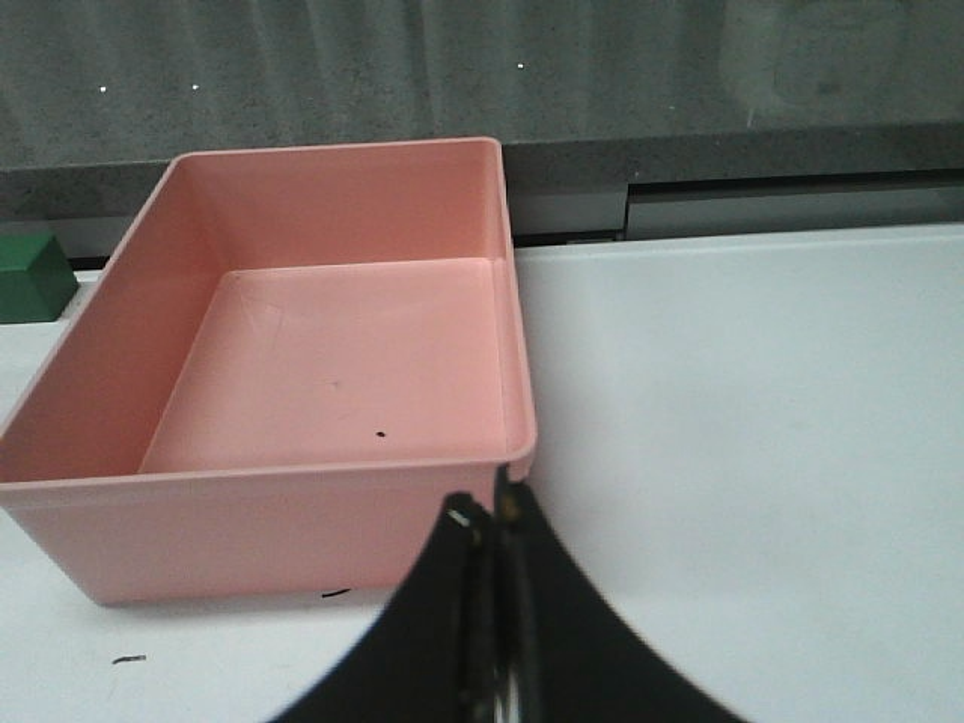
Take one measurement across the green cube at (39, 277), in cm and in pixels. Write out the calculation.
Physical size ~ 6.7 cm
Opposite edges: (39, 234), (39, 321)
Size in the image = 321 - 234 = 87 px
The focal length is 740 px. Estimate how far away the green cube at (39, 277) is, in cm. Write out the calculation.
Distance from the camera = focal length * physical size / size in the image = 740 * 6.7 / 87 = 57.0 cm
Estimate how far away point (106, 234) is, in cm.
60.5
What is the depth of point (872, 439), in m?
0.442
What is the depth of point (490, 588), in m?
0.092
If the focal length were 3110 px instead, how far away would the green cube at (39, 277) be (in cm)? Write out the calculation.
Distance from the camera = focal length * physical size / size in the image = 3110 * 6.7 / 87 = 239.5 cm
